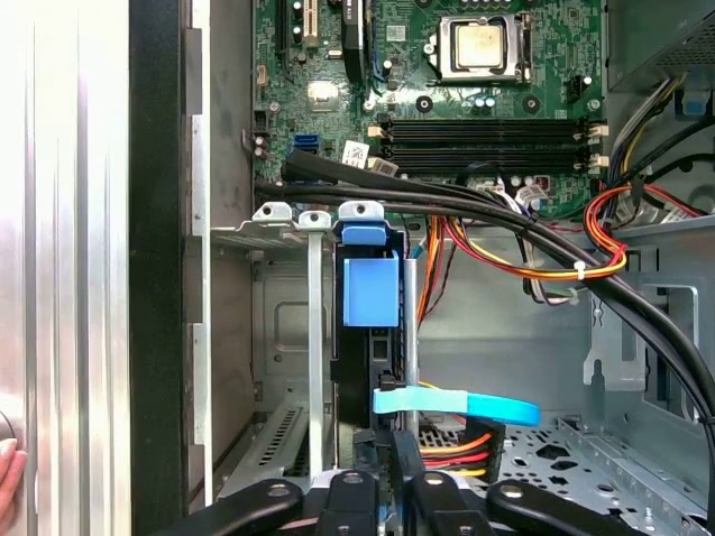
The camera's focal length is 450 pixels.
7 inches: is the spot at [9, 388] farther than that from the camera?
yes
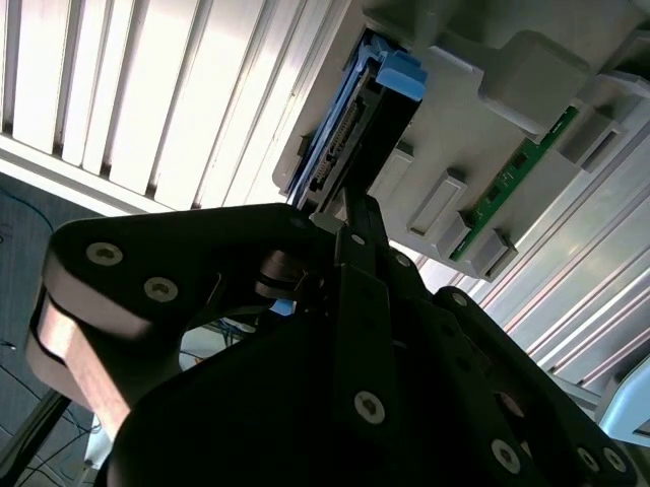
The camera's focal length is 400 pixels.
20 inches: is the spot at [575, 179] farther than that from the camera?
no
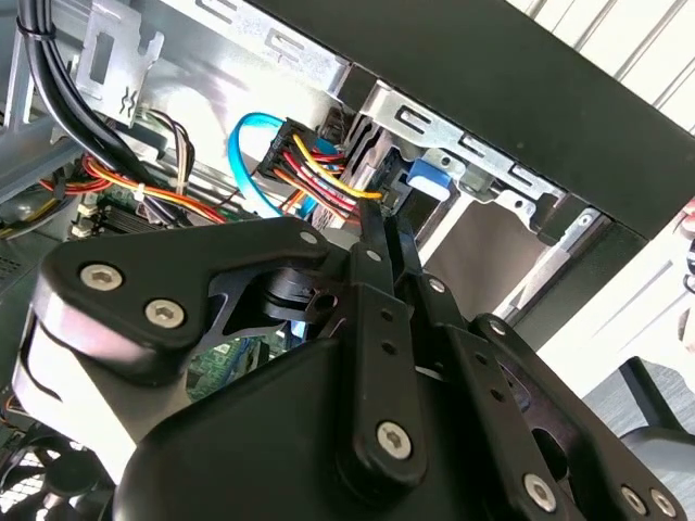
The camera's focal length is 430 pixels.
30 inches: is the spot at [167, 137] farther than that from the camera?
no
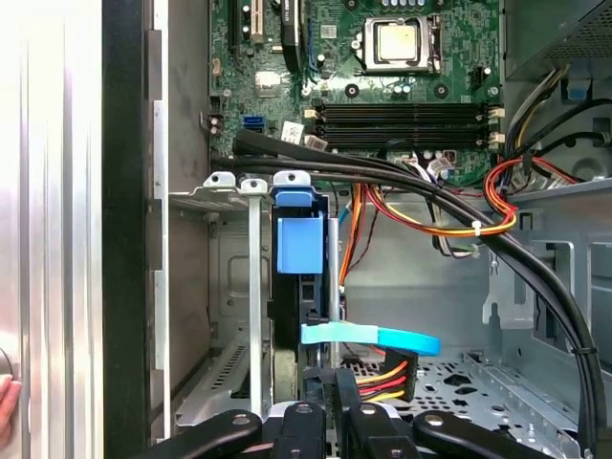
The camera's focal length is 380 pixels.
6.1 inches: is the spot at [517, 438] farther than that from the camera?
yes
